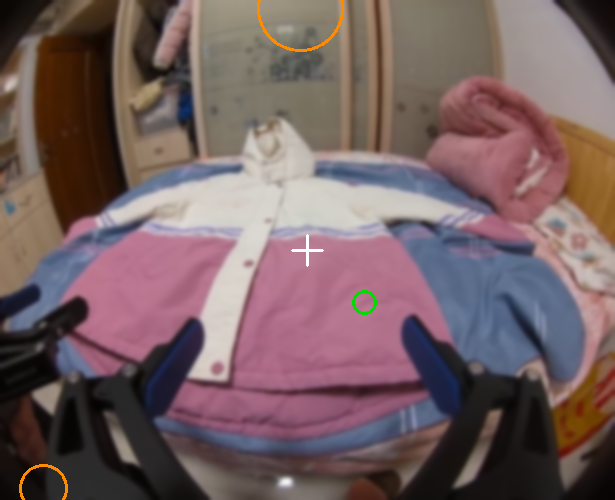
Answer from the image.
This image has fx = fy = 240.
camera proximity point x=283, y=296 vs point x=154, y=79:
point x=283, y=296
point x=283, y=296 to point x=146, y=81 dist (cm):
175.0
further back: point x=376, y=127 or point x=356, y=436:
point x=376, y=127
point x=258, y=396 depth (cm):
19.0
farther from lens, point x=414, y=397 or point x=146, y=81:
point x=146, y=81
